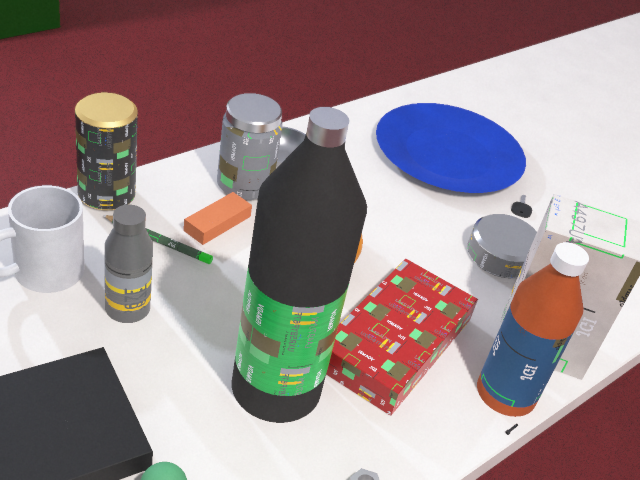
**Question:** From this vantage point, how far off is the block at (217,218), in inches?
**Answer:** 38.6

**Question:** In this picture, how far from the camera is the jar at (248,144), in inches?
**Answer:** 38.7

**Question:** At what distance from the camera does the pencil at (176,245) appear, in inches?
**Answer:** 37.4

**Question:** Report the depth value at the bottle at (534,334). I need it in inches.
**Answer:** 30.7

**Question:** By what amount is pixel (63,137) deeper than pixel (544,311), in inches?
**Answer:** 51.4

